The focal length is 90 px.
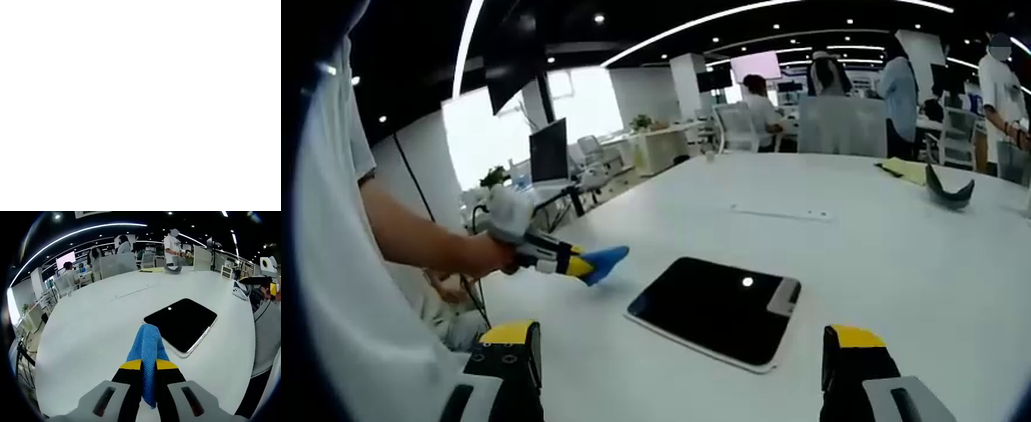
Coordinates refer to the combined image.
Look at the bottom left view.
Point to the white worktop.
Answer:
(88, 338)

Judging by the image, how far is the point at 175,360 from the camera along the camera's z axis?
172 millimetres

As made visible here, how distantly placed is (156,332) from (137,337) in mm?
30

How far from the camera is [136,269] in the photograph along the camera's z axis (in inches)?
42.05

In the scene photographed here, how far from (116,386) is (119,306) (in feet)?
1.088

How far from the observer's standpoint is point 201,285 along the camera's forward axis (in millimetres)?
522

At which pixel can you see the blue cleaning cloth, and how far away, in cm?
(147, 351), 11.0 cm

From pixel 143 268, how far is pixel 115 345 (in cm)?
268.7

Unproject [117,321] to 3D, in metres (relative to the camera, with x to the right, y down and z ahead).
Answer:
(-0.089, 0.009, 0.285)

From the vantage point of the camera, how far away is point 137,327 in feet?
0.842

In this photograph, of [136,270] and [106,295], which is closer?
[106,295]

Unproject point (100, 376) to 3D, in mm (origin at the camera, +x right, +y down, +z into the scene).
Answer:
(-95, 120, 150)

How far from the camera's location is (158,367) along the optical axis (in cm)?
8.4

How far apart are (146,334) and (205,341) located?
0.168 metres

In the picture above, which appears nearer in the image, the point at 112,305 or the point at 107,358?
the point at 107,358

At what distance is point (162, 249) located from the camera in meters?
4.478

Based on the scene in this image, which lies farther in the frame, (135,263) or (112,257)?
(135,263)

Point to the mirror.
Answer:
[182,323]

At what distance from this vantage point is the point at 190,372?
14.6 cm

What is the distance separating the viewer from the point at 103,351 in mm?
200
